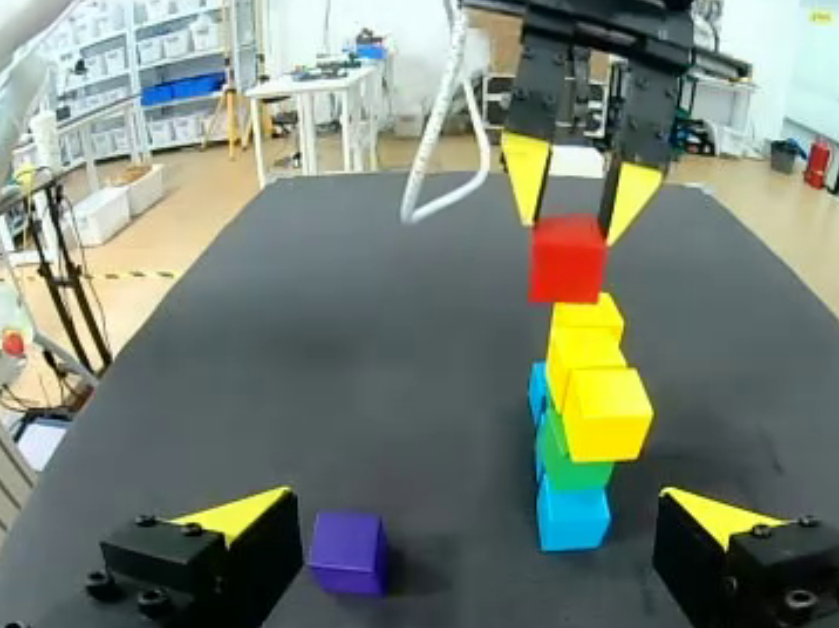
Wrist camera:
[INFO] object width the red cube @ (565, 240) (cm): 3.0
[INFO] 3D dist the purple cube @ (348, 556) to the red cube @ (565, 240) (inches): 6.5
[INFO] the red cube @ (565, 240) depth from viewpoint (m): 0.202
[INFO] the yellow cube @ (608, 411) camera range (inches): 7.6
